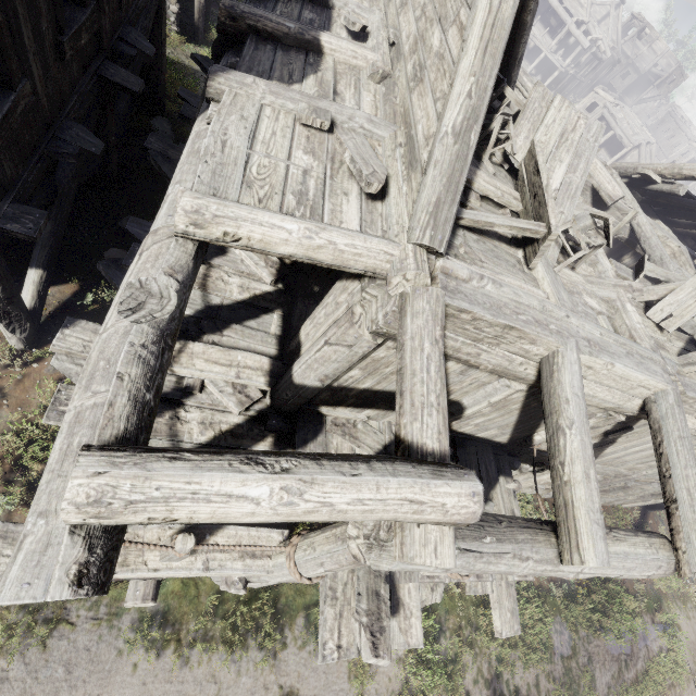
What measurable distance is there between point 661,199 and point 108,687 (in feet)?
58.6

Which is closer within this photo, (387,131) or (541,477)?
(387,131)

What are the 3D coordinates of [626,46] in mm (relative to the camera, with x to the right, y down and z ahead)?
(36947, -39972, 46094)

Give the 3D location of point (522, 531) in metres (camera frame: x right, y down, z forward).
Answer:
(1.82, 1.91, 3.63)

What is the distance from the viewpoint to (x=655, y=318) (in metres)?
6.30

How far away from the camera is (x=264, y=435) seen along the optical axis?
5.21 m

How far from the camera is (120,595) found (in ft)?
17.8

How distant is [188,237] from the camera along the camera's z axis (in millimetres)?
3211

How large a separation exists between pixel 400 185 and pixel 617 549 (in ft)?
16.5

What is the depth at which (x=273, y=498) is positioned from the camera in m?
2.04

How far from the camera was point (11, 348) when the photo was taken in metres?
6.18

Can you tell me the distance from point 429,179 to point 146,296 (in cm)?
289

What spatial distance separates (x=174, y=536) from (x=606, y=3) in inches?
2651

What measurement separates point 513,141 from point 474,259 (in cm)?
266

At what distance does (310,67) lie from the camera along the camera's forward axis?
4.99m

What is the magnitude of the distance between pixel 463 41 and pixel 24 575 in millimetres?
5559

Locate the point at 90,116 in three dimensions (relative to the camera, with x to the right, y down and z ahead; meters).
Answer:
(-4.79, -4.31, 6.48)

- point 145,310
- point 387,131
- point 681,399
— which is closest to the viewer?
point 145,310

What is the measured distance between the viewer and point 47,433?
18.4 ft

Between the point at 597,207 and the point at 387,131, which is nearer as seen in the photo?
the point at 387,131

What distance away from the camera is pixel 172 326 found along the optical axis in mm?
2920

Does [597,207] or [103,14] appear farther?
[597,207]

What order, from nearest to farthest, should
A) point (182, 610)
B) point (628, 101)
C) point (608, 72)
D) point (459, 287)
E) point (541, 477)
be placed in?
point (459, 287)
point (182, 610)
point (541, 477)
point (608, 72)
point (628, 101)
